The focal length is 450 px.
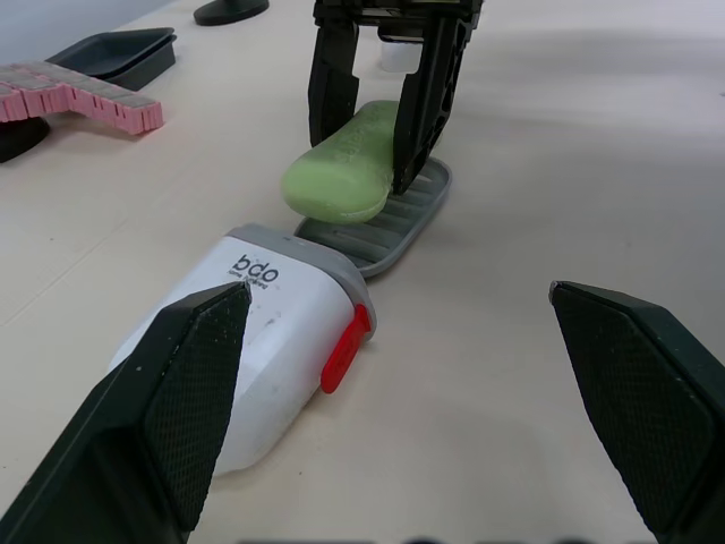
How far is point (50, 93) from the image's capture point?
34.8 centimetres

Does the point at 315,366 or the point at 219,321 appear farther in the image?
the point at 315,366

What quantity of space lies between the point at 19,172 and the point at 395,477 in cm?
38.3

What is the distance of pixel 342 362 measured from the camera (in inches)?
6.01

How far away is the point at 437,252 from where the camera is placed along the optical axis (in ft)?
0.680

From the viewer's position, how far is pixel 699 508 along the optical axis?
0.061 m

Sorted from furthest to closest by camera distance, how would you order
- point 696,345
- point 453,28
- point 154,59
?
point 154,59 > point 453,28 > point 696,345

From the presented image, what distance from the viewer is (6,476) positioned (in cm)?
15.6

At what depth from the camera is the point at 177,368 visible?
0.213 feet

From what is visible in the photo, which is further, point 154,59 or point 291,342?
point 154,59

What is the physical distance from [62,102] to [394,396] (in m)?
0.374

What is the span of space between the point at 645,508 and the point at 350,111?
203mm

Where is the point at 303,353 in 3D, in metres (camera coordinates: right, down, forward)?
(-0.020, 0.026, 0.140)

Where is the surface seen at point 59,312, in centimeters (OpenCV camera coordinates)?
(-15.1, 2.0, 21.7)

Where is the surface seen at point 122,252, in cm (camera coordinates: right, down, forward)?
(-13.6, -1.1, 24.7)

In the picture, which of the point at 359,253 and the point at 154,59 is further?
the point at 154,59

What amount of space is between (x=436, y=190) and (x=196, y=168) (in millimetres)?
170

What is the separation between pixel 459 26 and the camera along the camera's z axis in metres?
0.182

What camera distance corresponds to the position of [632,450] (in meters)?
0.074

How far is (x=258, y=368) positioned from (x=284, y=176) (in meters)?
0.092

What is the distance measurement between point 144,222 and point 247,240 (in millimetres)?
128

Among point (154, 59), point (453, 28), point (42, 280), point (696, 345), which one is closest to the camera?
point (696, 345)

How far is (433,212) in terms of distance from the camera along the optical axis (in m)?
0.226
